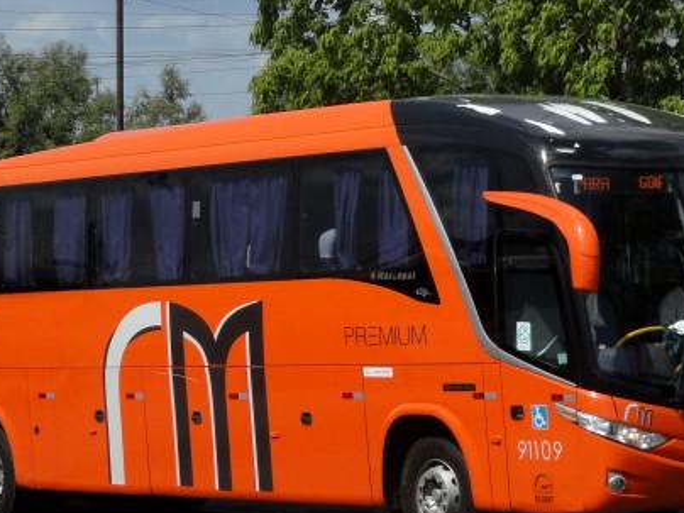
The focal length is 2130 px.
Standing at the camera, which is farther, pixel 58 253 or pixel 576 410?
pixel 58 253

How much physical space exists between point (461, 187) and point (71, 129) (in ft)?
190

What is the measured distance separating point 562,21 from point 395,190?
11313 mm

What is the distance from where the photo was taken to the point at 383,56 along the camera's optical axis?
3130 cm

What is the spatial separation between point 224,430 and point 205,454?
0.33m

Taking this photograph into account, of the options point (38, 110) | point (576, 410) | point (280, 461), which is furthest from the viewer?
point (38, 110)

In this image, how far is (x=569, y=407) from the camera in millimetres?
15451

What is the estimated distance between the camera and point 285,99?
33.3 metres

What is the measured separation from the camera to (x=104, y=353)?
20133 millimetres

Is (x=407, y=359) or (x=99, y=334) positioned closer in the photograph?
(x=407, y=359)

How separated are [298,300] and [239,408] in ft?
4.41

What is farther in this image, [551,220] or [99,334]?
[99,334]

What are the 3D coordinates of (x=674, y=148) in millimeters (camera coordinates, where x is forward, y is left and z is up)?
(16356, -2556, 833)

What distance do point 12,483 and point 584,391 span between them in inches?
318

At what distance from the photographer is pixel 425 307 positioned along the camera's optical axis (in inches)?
655

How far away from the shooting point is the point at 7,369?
21471 mm

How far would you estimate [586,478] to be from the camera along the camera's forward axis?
1536 centimetres

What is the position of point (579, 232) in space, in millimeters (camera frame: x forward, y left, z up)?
(14730, -1646, 164)

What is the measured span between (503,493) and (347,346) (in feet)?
6.95

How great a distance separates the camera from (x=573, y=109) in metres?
16.8

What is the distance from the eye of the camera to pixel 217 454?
1888cm

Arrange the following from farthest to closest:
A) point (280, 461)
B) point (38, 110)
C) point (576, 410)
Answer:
point (38, 110) → point (280, 461) → point (576, 410)

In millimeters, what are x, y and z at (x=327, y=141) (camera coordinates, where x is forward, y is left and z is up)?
(17743, 120, 961)
